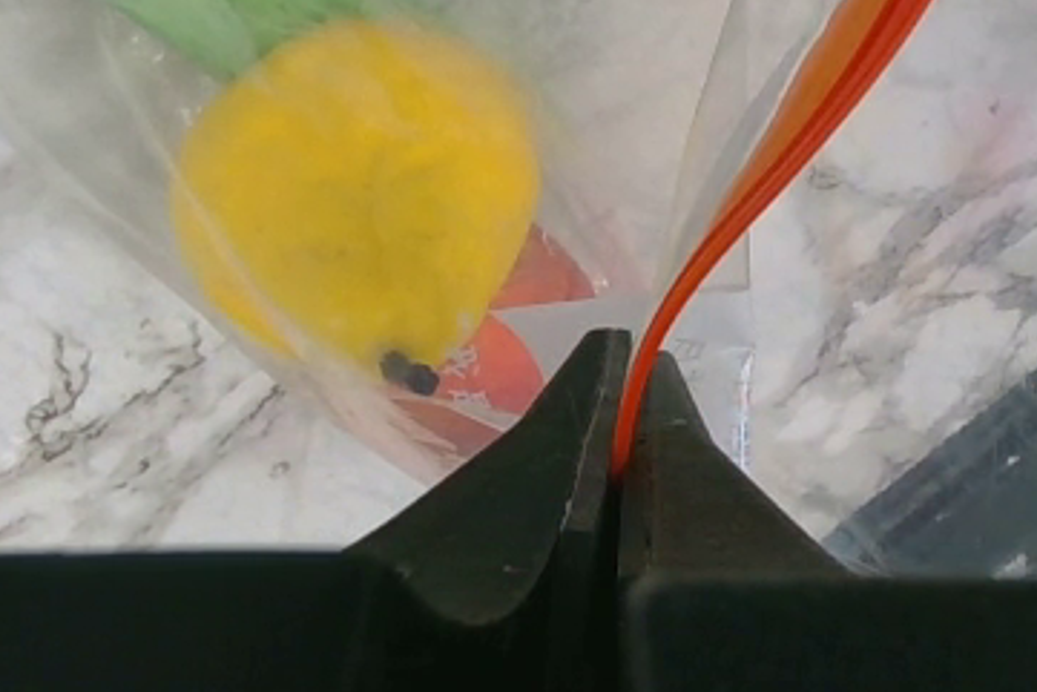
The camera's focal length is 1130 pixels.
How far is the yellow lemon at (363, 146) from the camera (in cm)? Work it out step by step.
Physical span ≈ 8.8 cm
Edges: (327, 347), (385, 24)
Span in pixels = sqrt((385 - 327)^2 + (347 - 24)^2) = 328 px
Depth = focal length * physical span / span in pixels = 1130 * 8.8 / 328 = 30.3 cm
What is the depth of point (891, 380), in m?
0.402
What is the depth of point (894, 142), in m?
0.372
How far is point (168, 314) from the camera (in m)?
0.295
